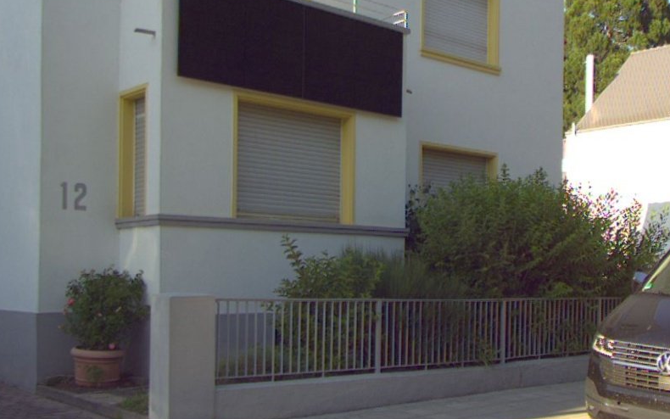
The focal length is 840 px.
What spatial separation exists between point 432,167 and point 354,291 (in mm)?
5281

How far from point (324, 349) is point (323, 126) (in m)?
3.47

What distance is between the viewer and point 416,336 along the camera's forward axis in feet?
30.3

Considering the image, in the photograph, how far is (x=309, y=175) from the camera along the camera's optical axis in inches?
432

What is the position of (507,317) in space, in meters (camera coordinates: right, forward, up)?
(2.12, 10.33, -1.28)

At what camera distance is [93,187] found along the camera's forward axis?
990 centimetres

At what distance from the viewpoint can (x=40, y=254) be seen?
31.0 feet

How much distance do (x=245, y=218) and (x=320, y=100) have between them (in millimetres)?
1907

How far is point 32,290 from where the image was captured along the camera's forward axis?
9.54 metres

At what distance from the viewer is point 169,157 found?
31.0ft

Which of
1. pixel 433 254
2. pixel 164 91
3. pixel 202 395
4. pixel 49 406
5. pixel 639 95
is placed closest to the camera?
pixel 202 395

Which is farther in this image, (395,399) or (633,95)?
(633,95)

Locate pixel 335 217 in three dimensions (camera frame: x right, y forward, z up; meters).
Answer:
(0.01, 11.29, -0.11)

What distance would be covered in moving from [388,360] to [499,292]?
1.89 metres

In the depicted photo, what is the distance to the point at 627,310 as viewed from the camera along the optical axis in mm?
6928

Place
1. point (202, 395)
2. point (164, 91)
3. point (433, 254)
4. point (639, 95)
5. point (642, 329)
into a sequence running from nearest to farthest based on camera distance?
1. point (642, 329)
2. point (202, 395)
3. point (164, 91)
4. point (433, 254)
5. point (639, 95)

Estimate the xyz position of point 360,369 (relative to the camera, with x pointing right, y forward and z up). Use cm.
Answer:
(28, 889, -165)

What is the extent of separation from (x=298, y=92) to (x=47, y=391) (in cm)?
452

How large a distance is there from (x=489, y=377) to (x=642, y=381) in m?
3.43

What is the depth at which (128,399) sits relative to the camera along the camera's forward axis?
7954 millimetres

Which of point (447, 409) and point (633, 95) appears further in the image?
point (633, 95)

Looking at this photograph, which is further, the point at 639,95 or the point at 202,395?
the point at 639,95

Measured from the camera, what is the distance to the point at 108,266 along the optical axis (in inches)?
390
